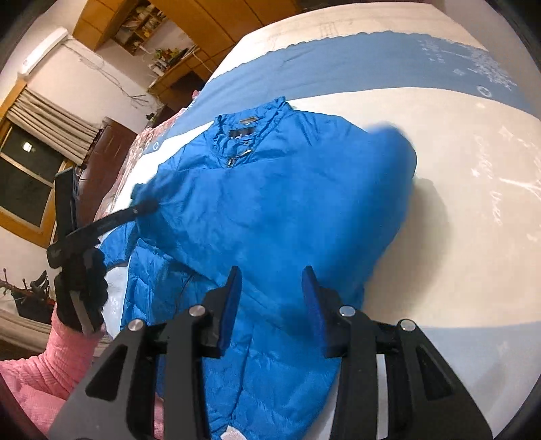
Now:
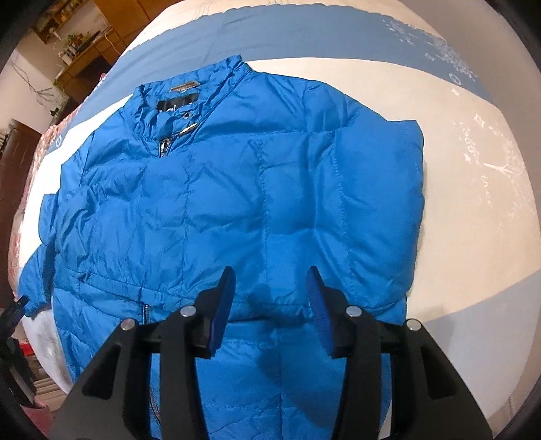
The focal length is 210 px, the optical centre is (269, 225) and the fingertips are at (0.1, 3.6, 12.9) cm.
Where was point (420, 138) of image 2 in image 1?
[408, 157]
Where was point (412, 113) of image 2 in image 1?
[419, 132]
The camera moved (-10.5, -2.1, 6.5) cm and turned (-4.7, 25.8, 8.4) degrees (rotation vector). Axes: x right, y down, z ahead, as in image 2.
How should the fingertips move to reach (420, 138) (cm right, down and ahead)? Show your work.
Match in image 1: (408, 157)
Lens distortion: too large to triangulate
Depth by eye ≈ 14.5 cm
Right of the camera ≈ 14.0 cm
Down from the camera ≈ -8.1 cm
From the fingertips = (right, down, depth) − fingertips = (14.0, -8.1, 14.5) − (0.1, 3.6, 12.9) = (13.9, -11.7, 1.6) cm
Would the fingertips close on that exact spot? no
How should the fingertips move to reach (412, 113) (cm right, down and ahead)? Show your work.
Match in image 1: (419, 132)
Lens distortion: too large to triangulate
Depth by eye ≈ 18.7 cm
Right of the camera ≈ 17.7 cm
Down from the camera ≈ -14.0 cm
From the fingertips = (right, down, depth) − fingertips = (17.7, -14.0, 18.7) − (0.1, 3.6, 12.9) = (17.6, -17.6, 5.8) cm
Would the fingertips close on that exact spot? no
